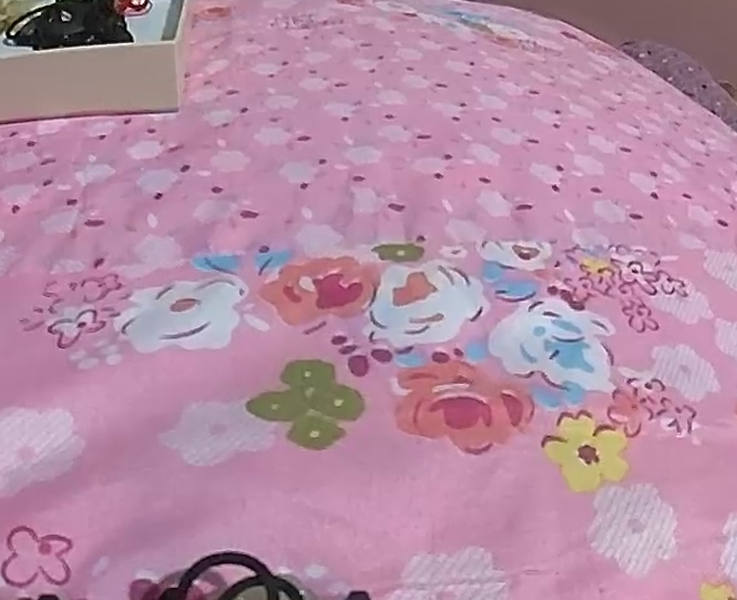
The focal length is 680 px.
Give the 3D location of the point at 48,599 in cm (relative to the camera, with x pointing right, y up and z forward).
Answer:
(-5.3, -5.0, 9.7)

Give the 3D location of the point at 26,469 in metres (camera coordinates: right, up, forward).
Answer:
(-0.074, -0.036, 0.132)

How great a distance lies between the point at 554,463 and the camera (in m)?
0.158

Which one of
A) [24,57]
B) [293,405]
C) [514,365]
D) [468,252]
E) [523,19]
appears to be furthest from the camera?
[523,19]

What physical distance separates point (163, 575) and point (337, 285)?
104 millimetres

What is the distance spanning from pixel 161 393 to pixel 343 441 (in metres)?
0.045

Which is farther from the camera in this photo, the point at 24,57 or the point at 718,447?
the point at 24,57

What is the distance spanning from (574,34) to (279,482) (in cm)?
51.5

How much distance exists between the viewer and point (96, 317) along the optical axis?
177 mm

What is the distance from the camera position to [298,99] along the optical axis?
31.3cm

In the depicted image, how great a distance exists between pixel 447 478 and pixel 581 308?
8.8 centimetres

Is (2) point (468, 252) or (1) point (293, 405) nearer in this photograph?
(1) point (293, 405)

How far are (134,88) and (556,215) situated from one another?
187 mm

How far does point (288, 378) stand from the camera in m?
0.167

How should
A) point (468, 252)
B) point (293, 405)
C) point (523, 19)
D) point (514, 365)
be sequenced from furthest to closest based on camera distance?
1. point (523, 19)
2. point (468, 252)
3. point (514, 365)
4. point (293, 405)

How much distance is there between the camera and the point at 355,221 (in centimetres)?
23.0

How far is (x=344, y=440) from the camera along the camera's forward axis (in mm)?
152

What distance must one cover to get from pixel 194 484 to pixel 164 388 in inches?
1.19

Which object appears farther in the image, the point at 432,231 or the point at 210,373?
the point at 432,231

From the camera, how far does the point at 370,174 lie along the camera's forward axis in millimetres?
258

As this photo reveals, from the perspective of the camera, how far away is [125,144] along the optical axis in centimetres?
26.9

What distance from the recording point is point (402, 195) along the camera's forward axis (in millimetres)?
249

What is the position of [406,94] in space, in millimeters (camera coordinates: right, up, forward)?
(22, 101, 328)
